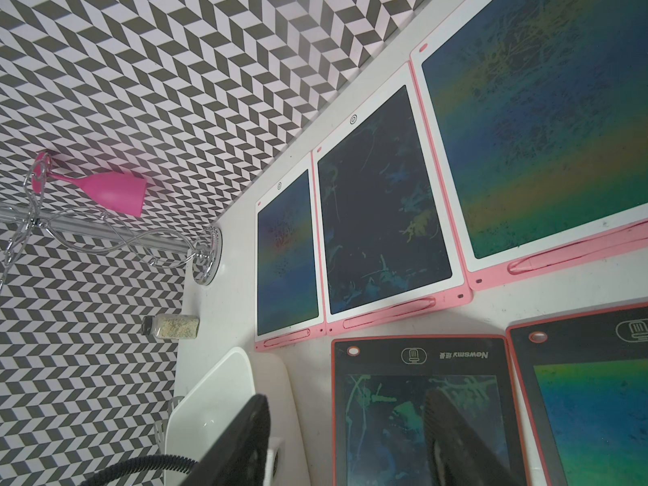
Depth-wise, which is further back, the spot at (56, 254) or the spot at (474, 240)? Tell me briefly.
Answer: The spot at (56, 254), it's more distant.
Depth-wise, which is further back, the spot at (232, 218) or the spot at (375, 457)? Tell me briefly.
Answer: The spot at (232, 218), it's more distant.
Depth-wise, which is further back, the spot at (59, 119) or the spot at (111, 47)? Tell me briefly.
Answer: The spot at (59, 119), it's more distant.
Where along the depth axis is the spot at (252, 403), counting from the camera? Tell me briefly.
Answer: I'd say 85 mm.
